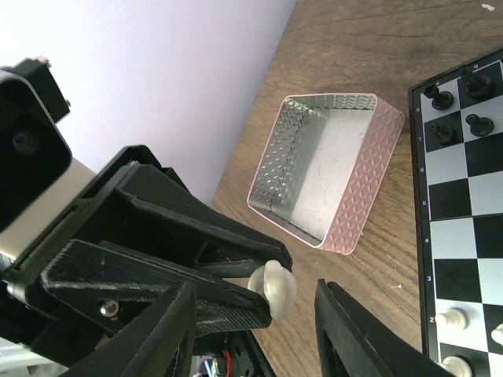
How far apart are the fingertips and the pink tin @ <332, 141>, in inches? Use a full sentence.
The straight-line distance between the gripper tips and the pink tin @ <332, 141> is 13.6in.
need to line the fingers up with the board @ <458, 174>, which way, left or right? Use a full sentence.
Relative to the end effector, the board @ <458, 174> falls on the right.
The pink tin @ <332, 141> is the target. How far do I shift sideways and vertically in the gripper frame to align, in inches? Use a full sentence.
The in-plane displacement from the gripper axis to the pink tin @ <332, 141> amounts to 4.1in to the right and 1.8in down.
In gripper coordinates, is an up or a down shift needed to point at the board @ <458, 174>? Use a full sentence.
For pointing at the board @ <458, 174>, the required vertical shift in the gripper's own frame is down.
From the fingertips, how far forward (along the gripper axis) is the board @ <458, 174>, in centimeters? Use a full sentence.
Along the tool axis, the board @ <458, 174> sits beyond the tool tip by 16.6cm.
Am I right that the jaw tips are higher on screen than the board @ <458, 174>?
No.
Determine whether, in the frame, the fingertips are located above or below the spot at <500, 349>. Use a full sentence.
In the frame, the fingertips are above the spot at <500, 349>.
